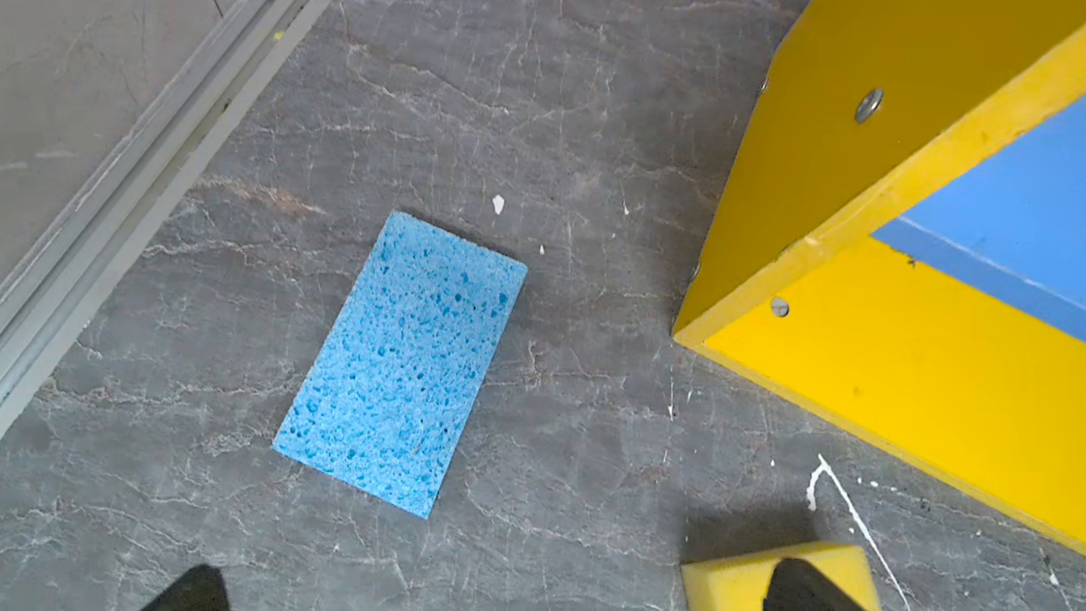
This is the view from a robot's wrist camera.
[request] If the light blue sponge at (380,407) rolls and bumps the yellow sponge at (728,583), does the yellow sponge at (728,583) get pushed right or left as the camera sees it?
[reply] Right
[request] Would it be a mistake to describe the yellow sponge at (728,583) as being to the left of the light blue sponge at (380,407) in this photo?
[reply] Yes
